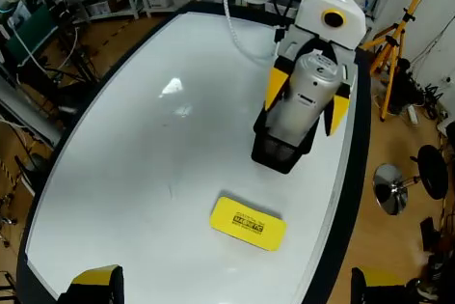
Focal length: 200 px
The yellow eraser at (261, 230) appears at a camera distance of 28.8 centimetres.
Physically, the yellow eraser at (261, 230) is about 10.8 centimetres in length.
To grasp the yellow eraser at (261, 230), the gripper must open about 4.8 centimetres.
